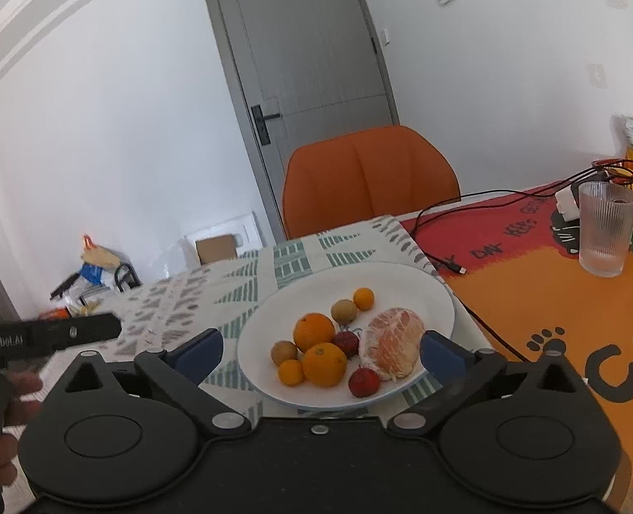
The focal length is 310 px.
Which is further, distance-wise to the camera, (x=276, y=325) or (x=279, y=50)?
(x=279, y=50)

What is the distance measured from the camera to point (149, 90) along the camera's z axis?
1.43 metres

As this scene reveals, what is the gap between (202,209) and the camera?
173.8 centimetres

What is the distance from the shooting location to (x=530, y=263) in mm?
331

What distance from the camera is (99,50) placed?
1.25 meters

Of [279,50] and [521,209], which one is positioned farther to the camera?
[279,50]

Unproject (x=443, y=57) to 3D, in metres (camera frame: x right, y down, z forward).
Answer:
(0.479, -0.757, 0.922)

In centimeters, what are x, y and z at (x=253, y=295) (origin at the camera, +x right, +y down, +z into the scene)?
(-9.0, 5.5, 43.4)

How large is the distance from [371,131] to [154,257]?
5.232ft

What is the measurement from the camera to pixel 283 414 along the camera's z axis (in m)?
0.24

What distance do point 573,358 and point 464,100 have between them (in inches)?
40.71

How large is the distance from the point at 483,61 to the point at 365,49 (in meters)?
0.97

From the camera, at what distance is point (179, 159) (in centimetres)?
161.3

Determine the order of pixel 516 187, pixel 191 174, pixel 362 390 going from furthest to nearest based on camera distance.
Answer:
pixel 191 174 > pixel 516 187 > pixel 362 390

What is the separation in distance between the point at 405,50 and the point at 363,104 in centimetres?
43.9

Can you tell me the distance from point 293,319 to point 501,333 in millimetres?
218

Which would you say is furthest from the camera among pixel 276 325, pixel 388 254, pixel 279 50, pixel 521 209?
pixel 279 50

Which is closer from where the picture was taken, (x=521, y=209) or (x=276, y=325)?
(x=276, y=325)

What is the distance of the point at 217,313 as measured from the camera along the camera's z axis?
0.41 meters

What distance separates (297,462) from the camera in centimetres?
4.6

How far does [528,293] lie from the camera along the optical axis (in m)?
0.29

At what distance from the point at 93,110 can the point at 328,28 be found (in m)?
1.51

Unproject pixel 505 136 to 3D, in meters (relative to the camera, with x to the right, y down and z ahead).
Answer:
(0.586, -0.375, 0.779)
